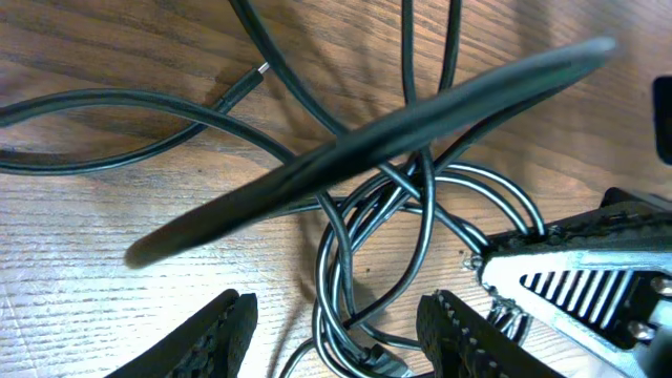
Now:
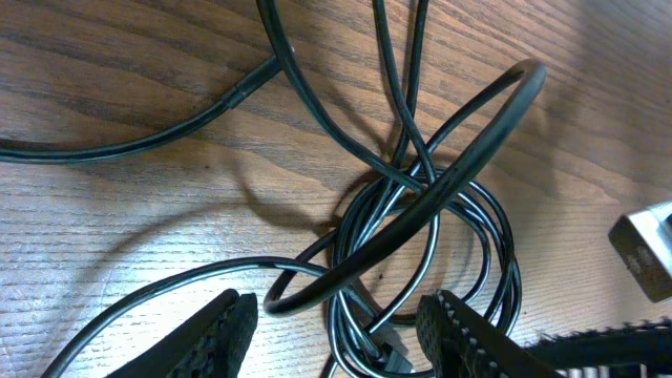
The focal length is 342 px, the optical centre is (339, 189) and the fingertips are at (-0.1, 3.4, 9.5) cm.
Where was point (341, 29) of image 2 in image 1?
[318, 43]
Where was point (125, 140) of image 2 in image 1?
[128, 149]
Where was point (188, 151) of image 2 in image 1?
[182, 157]
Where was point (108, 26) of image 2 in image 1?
[109, 49]
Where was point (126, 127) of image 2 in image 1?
[128, 138]
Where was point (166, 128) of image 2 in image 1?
[164, 137]
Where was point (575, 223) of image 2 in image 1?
[559, 216]
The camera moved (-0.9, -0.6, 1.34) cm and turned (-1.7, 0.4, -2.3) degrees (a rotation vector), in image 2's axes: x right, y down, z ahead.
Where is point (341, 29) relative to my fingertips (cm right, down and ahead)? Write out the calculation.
Same point in image 1: (318, 43)
Lens distortion: small
Without the rotation = (318, 43) rotated by (1.7, -0.4, 2.3) degrees = (321, 30)
Shift in x = 321 - 341 = -20 px
Pixels from centre = 321 - 339 = -18 px
Depth = (focal length * move right - pixels from centre * move ahead) / shift = (342 * (-0.9) - (-18) * 1.34) / (-20) = (-307.8 - (-24.12)) / (-20) = -283.68 / (-20) = 14.2 cm
Right of the camera = (x - centre x) * depth / focal length = (341 - 339) * 14.2 / 342 = 0.1 cm
Down from the camera = (y - centre y) * depth / focal length = (29 - 189) * 14.2 / 342 = -6.6 cm
From the fingertips = (right, down, depth) - fingertips = (0.1, -6.6, 14.2) - (-0.1, 3.4, 9.5) = (0.2, -10.0, 4.7) cm
Between the fingers? no
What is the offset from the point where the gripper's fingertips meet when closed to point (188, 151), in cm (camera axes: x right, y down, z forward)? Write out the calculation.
Same point in image 1: (182, 157)
Lens distortion: small
Without the rotation = (182, 157) rotated by (1.7, -0.4, 2.3) degrees = (180, 140)
Shift in y = 140 - 151 = -11 px
Pixels from centre = 140 - 189 = -49 px
Depth = (focal length * move down - pixels from centre * move ahead) / shift = (342 * (-0.6) - (-49) * 1.34) / (-11) = (-205.2 - (-65.66)) / (-11) = -139.54 / (-11) = 12.7 cm
Right of the camera = (x - centre x) * depth / focal length = (188 - 339) * 12.7 / 342 = -5.6 cm
Down from the camera = (y - centre y) * depth / focal length = (151 - 189) * 12.7 / 342 = -1.4 cm
From the fingertips = (right, down, depth) - fingertips = (-5.6, -1.4, 12.7) - (-0.1, 3.4, 9.5) = (-5.5, -4.8, 3.2) cm
Between the fingers? no
